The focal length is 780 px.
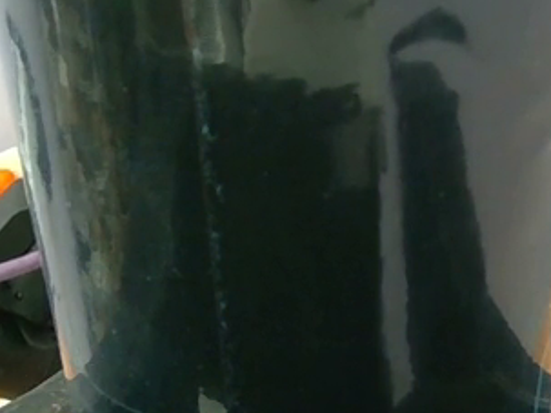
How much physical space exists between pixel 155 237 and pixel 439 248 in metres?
0.024

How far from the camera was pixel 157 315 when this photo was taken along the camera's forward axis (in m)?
0.071

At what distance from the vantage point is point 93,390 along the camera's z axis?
3.31 inches

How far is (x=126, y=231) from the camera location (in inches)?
2.70

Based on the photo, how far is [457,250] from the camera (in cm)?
6.7

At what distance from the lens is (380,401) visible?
0.071 meters

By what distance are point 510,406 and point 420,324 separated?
0.059 ft

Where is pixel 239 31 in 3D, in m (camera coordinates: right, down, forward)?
(-0.003, -0.013, 0.057)

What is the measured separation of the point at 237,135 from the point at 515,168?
0.079 ft

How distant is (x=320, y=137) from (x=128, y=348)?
3.0 centimetres

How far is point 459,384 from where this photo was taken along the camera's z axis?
0.240 feet

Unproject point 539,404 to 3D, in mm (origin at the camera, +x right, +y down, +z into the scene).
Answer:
(30, 22, 84)

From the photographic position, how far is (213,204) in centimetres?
6.4

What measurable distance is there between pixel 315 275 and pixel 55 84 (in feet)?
0.088

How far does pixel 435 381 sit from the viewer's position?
0.072 meters

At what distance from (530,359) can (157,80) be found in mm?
46

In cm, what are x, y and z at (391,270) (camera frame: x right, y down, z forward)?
(1.0, 0.5, 6.6)

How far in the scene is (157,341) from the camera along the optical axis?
0.238 ft
